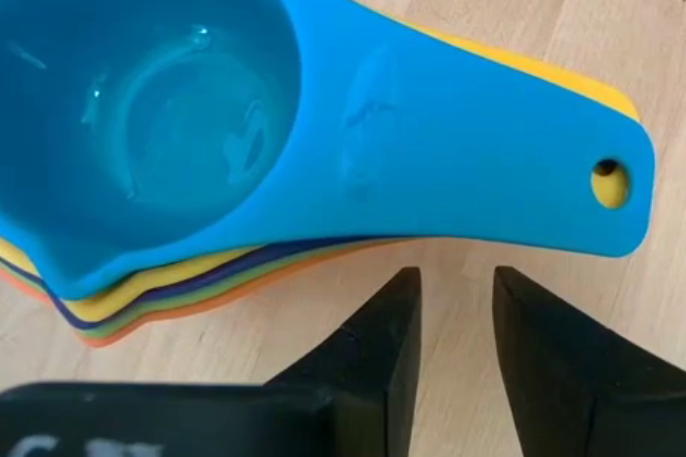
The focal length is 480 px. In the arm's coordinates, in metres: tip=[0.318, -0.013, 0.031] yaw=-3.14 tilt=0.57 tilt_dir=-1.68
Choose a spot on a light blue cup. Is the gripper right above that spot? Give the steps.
Light blue cup: pixel (228, 123)
Where the gripper would land: (434, 291)
Error right in the image ~ -0.050 m
Error up in the image ~ 0.035 m
Image right, in the arm's axes = (cos(yaw), sin(yaw)) = (cos(-3.14), sin(-3.14)) = (-1.000, -0.002)
Image up, in the arm's axes = (-sin(yaw), cos(yaw)) = (0.002, -1.000)
Move = error right * image right + error up * image up = -0.050 * (-1.000, -0.002) + 0.035 * (0.002, -1.000) = (0.050, -0.035) m
Goal = tip + move = (0.318, -0.013) + (0.050, -0.035) = (0.368, -0.048) m
Distance to move = sqrt(0.050**2 + (-0.035)**2) = 0.061 m
Lined up (within 0.02 m)? 0.061 >= 0.02, so no
